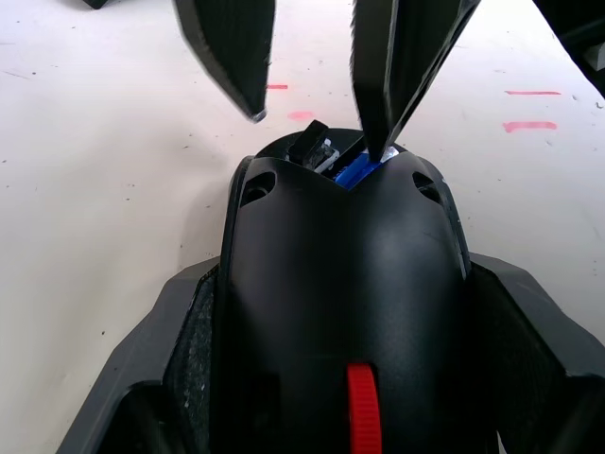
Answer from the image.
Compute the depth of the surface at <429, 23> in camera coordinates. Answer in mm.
70 mm
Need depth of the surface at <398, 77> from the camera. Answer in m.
0.076 m
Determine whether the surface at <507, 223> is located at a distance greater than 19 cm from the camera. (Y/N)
N
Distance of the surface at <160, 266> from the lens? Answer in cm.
10.7 cm
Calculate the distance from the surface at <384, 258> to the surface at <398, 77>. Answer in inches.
1.5 in
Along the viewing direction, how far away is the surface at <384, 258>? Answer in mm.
79 mm
